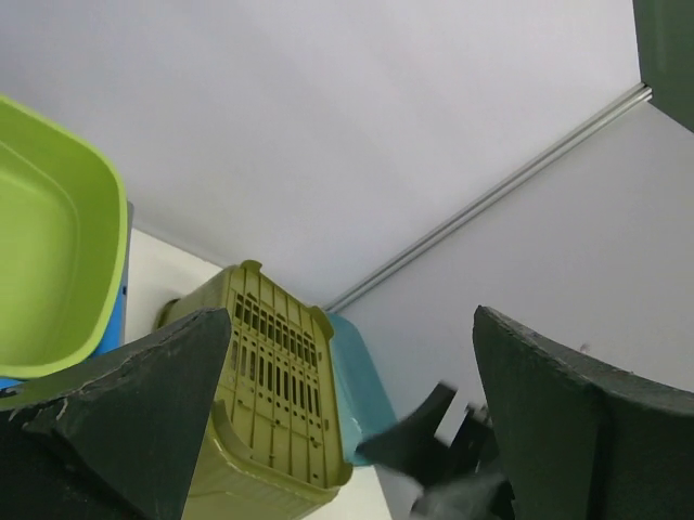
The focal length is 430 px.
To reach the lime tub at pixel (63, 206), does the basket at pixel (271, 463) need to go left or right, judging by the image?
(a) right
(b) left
(b)

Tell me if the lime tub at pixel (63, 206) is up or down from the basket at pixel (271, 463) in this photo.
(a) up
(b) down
(a)

